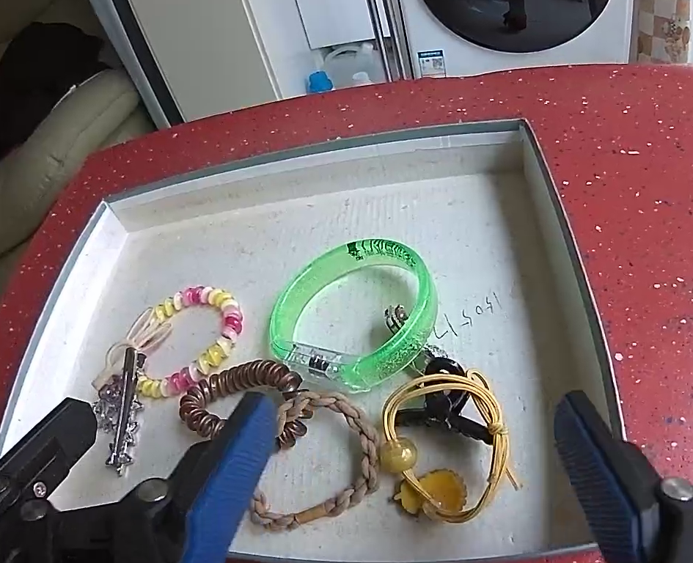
- Distance of the spot at pixel <685, 462> from the lens?
- 12.6 cm
- Roughly how far is the spot at pixel <317, 409> from the spot at pixel <685, 462> in the actual scene?
- 15.2 cm
- Estimate the distance between the camera and the spot at pixel <389, 418>.
- 15.9 cm
- please estimate depth for the spot at pixel <482, 347>
- 18.1 cm
- Depth check: which is nearer the camera, the spot at pixel <351, 550> or the spot at pixel <440, 243>?
- the spot at pixel <351, 550>
